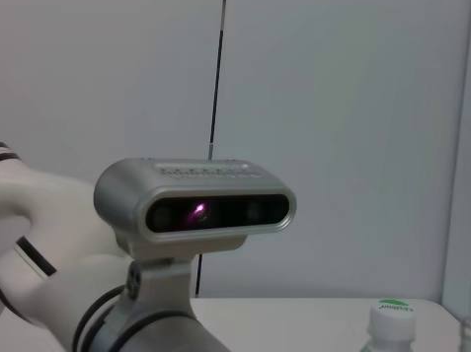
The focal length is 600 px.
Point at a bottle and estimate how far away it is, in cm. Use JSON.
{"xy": [391, 316], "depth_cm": 39.7}
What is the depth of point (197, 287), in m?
0.853
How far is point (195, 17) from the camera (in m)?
0.816
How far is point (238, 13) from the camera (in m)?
0.828
